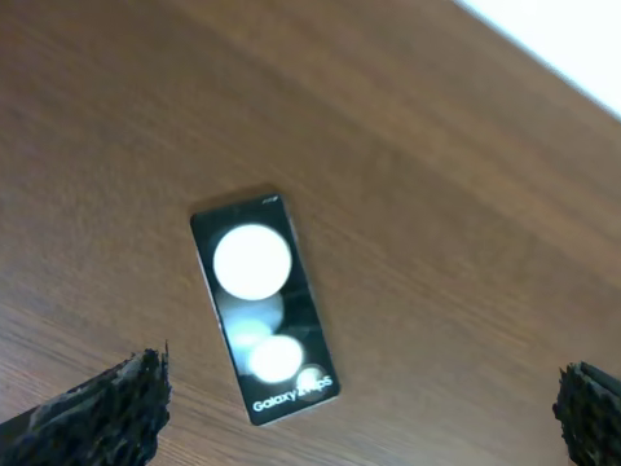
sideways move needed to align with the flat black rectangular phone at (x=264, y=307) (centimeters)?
8.1 to the left
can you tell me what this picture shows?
a small glossy black rectangle with pale circles and white lettering lies on a brown wood-grain surface, with dark gripper tips at the lower edges and something white in the top right corner.
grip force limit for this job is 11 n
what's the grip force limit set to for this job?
11 n
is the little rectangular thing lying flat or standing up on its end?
lying flat
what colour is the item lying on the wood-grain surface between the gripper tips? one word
black
